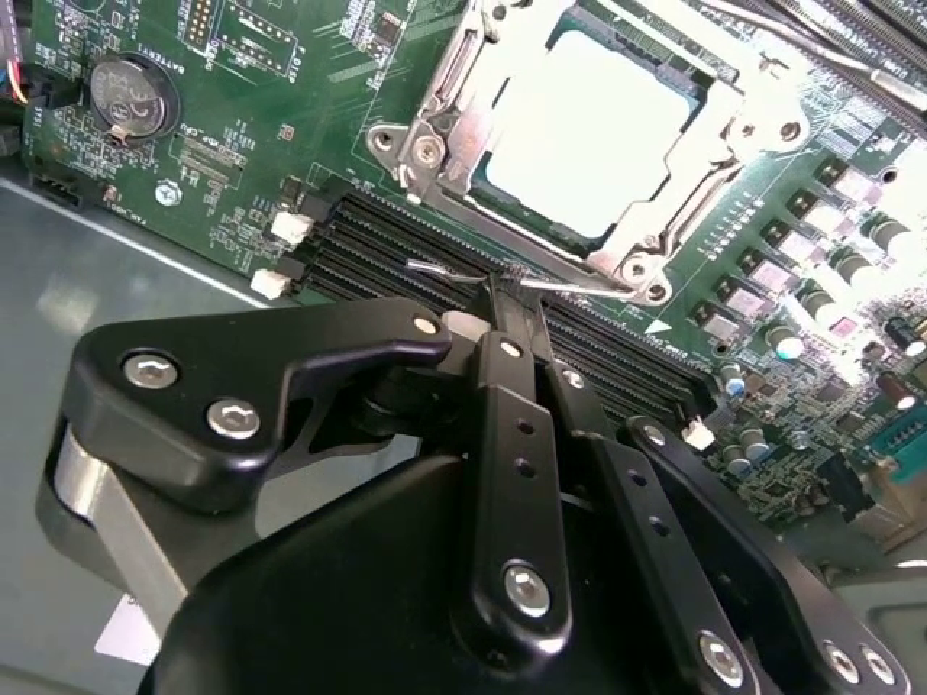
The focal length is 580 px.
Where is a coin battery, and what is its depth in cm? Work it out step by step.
Location: (129, 94)
Edges: (91, 109), (171, 84)
Size in pixels = √((171 − 91)² + (109 − 84)²) = 84 px
Real size ≈ 2.4 cm
Distance from the camera = focal length × real size ÷ size in pixels = 580 × 2.4 ÷ 84 = 16.6 cm
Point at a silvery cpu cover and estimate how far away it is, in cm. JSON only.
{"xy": [451, 103], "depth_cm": 14.9}
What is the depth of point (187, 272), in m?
0.181
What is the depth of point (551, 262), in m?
0.174
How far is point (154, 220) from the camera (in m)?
0.180
